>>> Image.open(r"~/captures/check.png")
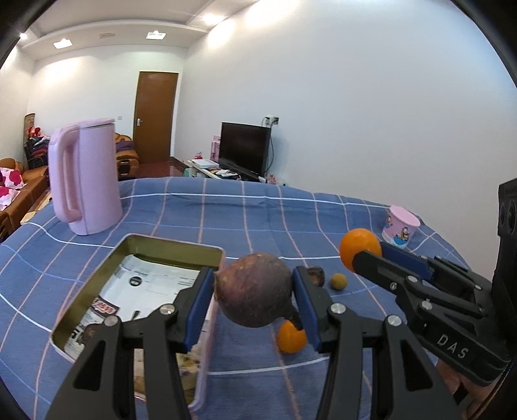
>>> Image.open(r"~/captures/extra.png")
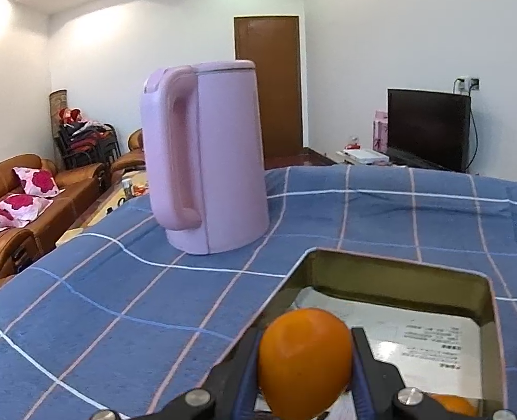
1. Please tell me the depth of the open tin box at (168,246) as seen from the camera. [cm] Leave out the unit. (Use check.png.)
26
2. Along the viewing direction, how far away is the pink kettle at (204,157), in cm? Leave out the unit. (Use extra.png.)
33
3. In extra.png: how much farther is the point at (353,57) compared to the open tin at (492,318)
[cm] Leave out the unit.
258
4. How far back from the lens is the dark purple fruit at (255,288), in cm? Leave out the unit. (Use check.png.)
10
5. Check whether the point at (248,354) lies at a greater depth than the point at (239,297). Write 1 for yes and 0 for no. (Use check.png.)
1
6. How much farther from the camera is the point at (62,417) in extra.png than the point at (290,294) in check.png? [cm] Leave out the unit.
5
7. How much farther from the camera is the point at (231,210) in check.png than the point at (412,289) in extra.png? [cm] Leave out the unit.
20
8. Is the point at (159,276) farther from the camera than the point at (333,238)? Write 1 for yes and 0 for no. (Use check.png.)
0
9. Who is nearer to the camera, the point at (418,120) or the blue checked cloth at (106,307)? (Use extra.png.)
blue checked cloth at (106,307)
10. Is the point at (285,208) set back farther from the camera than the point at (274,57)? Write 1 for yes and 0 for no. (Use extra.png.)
0
